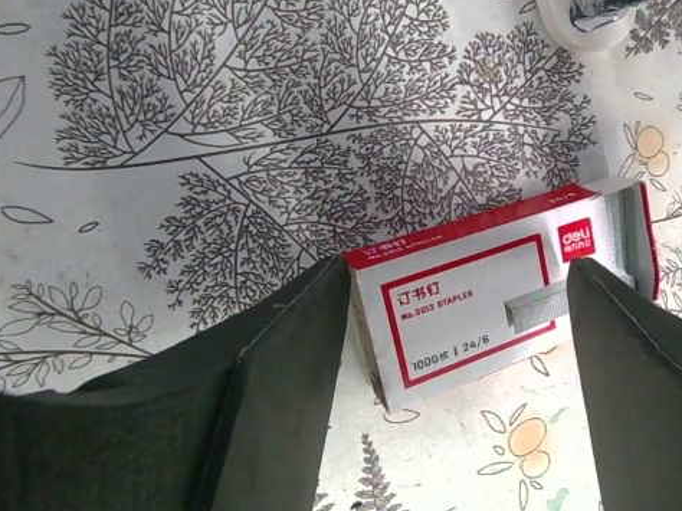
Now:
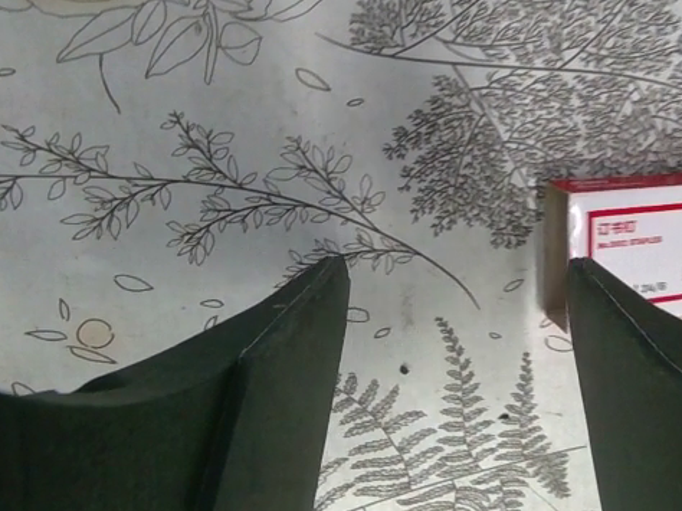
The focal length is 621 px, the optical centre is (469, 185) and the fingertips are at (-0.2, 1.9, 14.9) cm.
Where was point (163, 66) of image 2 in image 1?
out of view
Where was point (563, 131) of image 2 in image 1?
[348, 198]
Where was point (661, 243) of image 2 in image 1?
[473, 297]
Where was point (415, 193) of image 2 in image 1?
[190, 306]
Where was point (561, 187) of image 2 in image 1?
[352, 263]
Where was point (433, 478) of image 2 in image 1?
out of view
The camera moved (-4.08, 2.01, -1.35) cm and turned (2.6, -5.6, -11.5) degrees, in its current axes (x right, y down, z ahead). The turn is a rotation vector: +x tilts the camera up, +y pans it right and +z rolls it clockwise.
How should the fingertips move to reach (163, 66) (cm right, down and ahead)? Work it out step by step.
In image 1: out of view, so can't triangulate
Depth ≈ 13.7 cm
Right of the camera = (x - centre x) × depth / focal length = (163 - 469) × 13.7 / 621 = -6.8 cm
Down from the camera = (y - centre y) × depth / focal length = (66 - 185) × 13.7 / 621 = -2.6 cm
From the fingertips = (right, down, depth) - fingertips = (-6.8, -2.6, 13.7) - (-0.2, 1.9, 14.9) = (-6.6, -4.5, -1.2) cm
Is that point where the fingertips would close? no
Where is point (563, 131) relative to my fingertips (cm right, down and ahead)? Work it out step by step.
In image 1: (348, 198)
Lens distortion: small
Corrected for the turn = (348, 198) rotated by (-2.6, 5.6, 11.5) degrees = (407, 208)
Disparity in x = 407 - 563 = -156 px
Pixels from centre = 407 - 469 = -62 px
Depth = (focal length × move right - pixels from centre × move ahead) / disparity = (621 × (-4.08) - (-62) × (-1.35)) / (-156) = (-2533.68 - 83.7) / (-156) = -2617.38 / (-156) = 16.8 cm
Right of the camera = (x - centre x) × depth / focal length = (563 - 469) × 16.8 / 621 = 2.5 cm
Down from the camera = (y - centre y) × depth / focal length = (131 - 185) × 16.8 / 621 = -1.5 cm
From the fingertips = (right, down, depth) - fingertips = (2.5, -1.5, 16.8) - (-0.2, 1.9, 14.9) = (2.7, -3.4, 1.9) cm
Is that point where the fingertips would close? no
